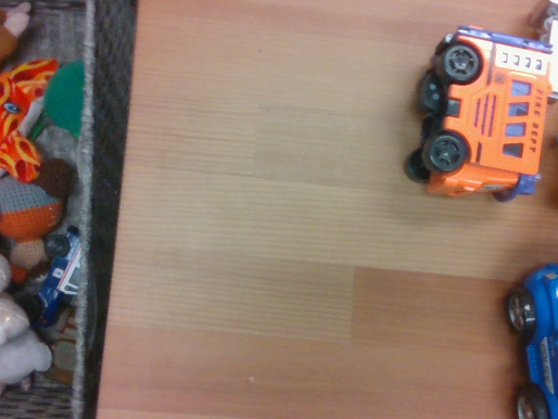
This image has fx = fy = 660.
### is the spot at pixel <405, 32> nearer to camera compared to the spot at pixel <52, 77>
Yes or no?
Yes

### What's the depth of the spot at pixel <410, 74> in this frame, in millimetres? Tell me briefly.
Along the camera's viewing axis, the spot at pixel <410, 74> is 374 millimeters out.

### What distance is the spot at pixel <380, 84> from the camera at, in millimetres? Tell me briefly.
The z-distance from the camera to the spot at pixel <380, 84> is 372 millimeters.

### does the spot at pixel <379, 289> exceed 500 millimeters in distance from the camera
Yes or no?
No

